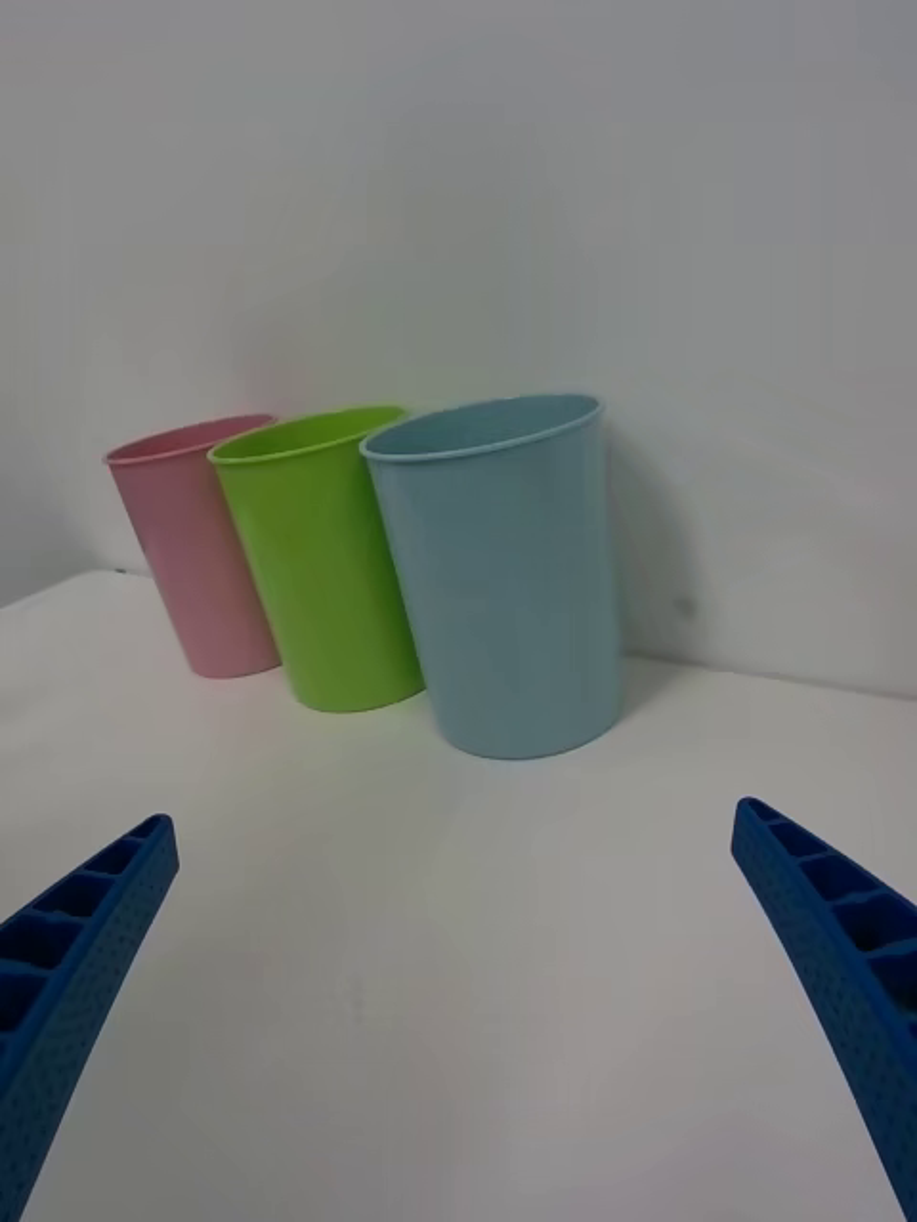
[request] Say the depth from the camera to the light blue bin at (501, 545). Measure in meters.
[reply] Around 0.458 m.
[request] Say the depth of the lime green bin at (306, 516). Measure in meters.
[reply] Around 0.555 m.
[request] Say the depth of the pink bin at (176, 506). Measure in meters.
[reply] Around 0.655 m.
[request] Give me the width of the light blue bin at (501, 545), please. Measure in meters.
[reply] Close to 0.141 m.
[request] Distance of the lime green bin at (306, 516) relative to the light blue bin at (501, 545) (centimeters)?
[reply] 17.1 cm
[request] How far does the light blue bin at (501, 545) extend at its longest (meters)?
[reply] Around 0.267 m, longest side.
